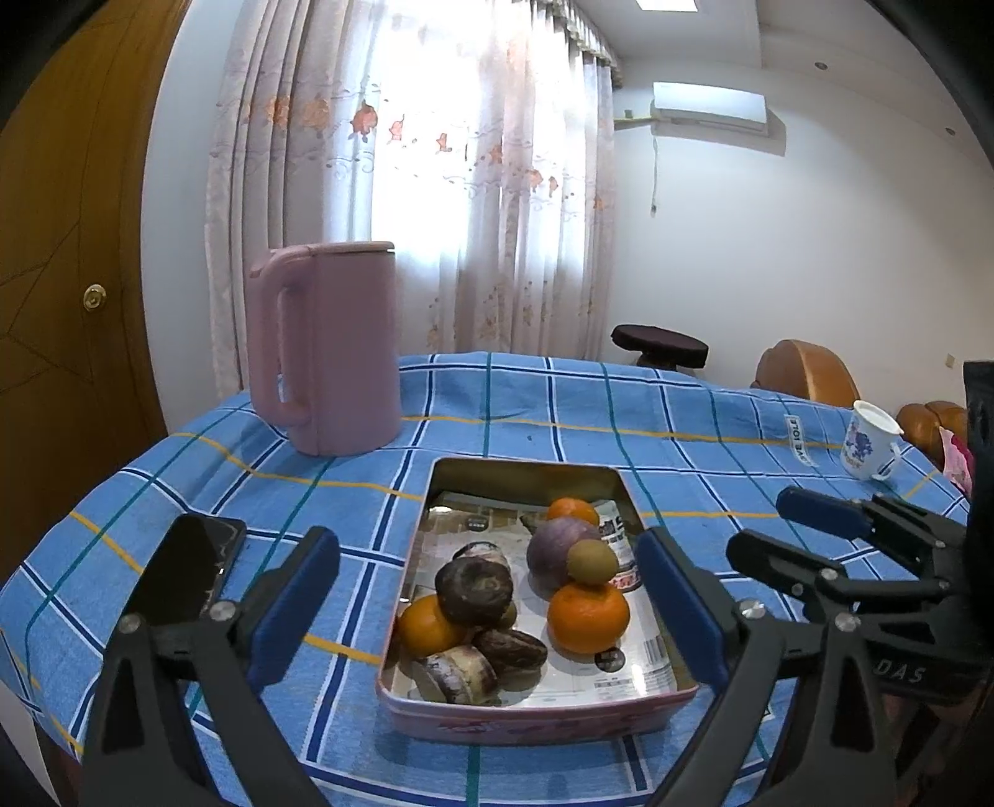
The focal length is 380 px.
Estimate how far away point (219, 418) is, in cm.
35.3
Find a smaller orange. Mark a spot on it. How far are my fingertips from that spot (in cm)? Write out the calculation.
Where the fingertips would meet: pixel (485, 523), depth ≈ 13.1 cm
Smaller orange: pixel (567, 503), depth ≈ 26.9 cm
Forward = object depth - fingertip depth = 26.9 - 13.1 = 13.8 cm
Right of the fingertips ≈ 6.0 cm
Down from the fingertips ≈ 2.3 cm
Straight-line distance = √(forward² + right² + down²) = √(13.8² + 6.0² + 2.3²) = 15.2 cm
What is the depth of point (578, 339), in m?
2.247
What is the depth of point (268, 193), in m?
0.661
